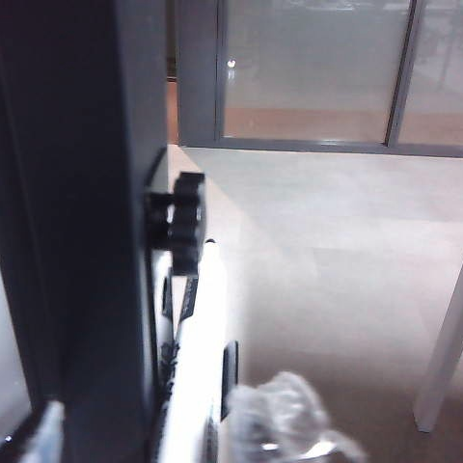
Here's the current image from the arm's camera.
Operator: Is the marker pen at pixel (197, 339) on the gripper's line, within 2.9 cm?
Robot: Yes
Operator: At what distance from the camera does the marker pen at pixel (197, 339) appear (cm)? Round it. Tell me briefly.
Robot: Approximately 13 cm.
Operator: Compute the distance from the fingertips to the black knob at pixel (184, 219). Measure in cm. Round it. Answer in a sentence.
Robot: The black knob at pixel (184, 219) is 4 cm away.
